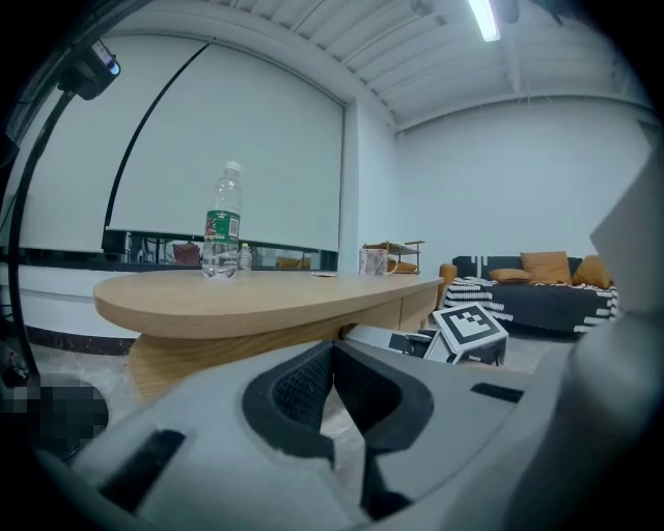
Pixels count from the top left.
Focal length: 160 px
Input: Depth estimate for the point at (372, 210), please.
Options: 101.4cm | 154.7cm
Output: 154.7cm
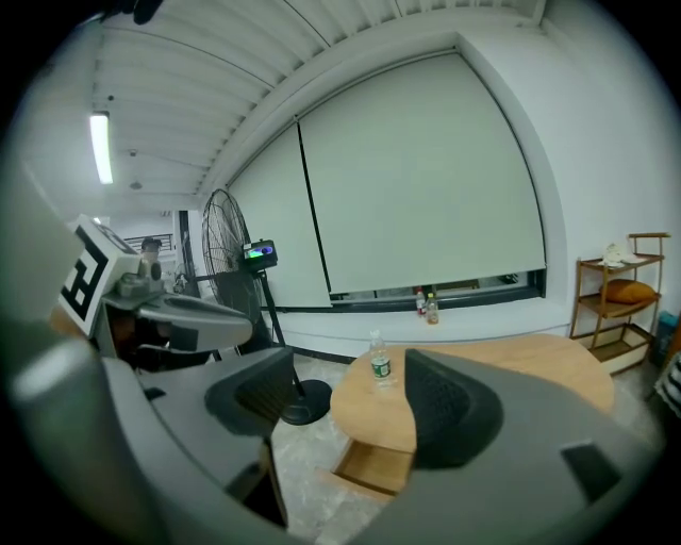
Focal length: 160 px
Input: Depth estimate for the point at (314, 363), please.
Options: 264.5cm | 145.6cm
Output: 145.6cm
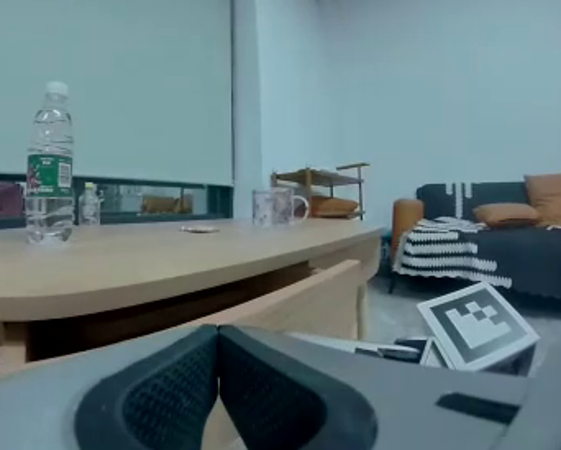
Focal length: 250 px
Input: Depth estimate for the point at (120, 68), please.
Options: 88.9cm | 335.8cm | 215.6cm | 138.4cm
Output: 88.9cm
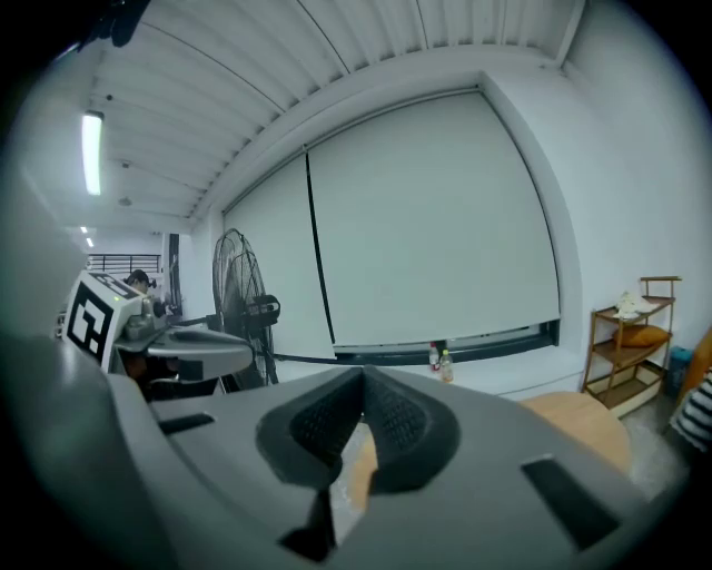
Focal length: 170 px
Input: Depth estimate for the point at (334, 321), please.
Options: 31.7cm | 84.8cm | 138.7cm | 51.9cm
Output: 138.7cm
